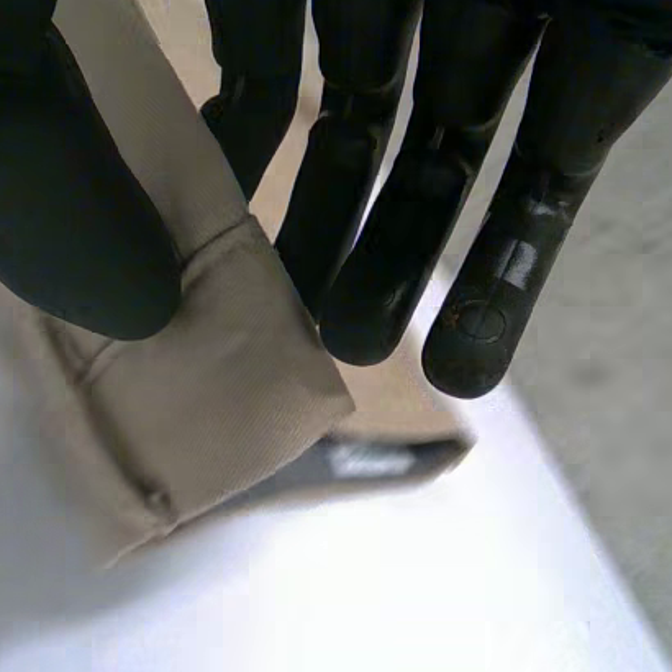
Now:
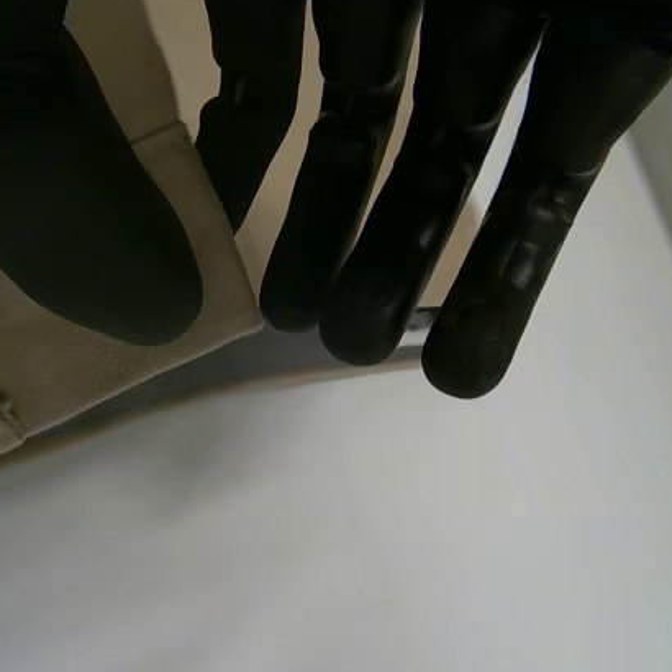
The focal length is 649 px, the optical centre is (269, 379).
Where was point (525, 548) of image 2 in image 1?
out of view
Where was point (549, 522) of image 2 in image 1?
out of view
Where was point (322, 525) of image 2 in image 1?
out of view
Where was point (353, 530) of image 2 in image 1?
out of view
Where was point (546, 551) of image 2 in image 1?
out of view
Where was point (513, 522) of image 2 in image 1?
out of view
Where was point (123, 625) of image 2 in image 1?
out of view
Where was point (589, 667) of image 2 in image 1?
out of view
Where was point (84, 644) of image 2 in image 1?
out of view
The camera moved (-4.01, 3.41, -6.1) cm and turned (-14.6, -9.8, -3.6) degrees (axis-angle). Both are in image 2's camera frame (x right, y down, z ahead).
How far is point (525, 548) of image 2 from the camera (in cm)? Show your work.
In image 1: out of view, so can't triangulate
Depth by eye ~ 35.3 cm
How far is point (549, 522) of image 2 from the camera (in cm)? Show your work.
In image 1: out of view, so can't triangulate
Depth by eye ~ 37.2 cm
